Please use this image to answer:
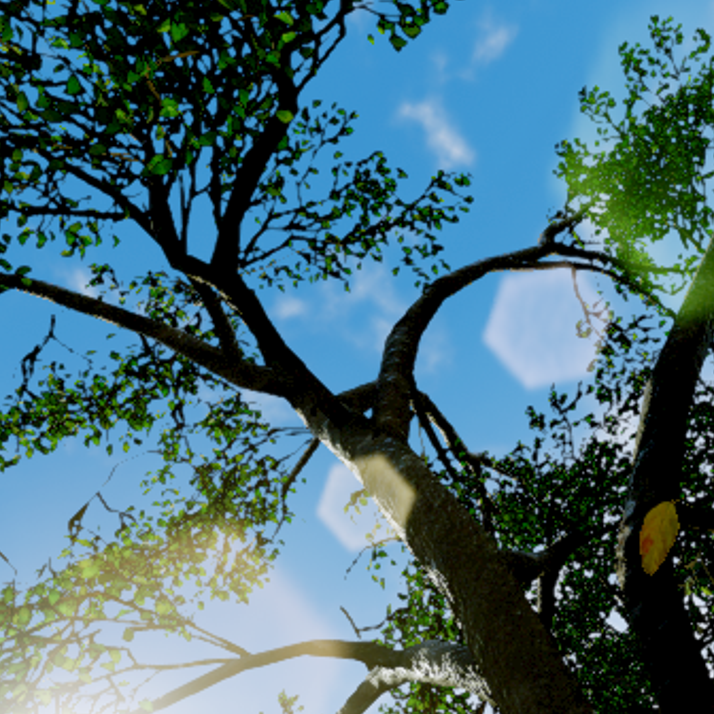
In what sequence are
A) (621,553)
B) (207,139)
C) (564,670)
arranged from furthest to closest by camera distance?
(207,139) > (621,553) > (564,670)

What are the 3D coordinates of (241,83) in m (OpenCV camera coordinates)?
(-0.51, -1.25, 3.44)

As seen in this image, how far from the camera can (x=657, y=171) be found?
966cm

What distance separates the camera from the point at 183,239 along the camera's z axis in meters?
5.63

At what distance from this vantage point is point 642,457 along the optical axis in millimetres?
2867

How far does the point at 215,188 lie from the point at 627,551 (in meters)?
3.48

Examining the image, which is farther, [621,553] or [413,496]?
[413,496]

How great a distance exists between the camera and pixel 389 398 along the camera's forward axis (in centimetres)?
439

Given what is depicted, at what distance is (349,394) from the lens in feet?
19.3

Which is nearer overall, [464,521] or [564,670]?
[564,670]

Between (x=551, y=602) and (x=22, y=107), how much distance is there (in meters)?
4.59

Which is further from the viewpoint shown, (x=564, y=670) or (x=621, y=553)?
(x=621, y=553)

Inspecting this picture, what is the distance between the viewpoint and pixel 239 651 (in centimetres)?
467

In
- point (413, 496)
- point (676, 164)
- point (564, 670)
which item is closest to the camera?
point (564, 670)

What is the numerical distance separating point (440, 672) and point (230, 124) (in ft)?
10.5

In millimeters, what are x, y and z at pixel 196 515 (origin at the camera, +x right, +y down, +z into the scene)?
(-1995, 2086, 8873)

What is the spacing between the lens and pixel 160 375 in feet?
25.6

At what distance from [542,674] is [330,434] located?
241 cm

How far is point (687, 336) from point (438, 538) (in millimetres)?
1498

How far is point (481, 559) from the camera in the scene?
9.77 ft

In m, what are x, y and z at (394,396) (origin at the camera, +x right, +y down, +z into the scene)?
(0.26, 0.28, 4.41)

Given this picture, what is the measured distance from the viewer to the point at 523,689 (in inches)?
98.8

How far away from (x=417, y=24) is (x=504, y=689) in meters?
4.40
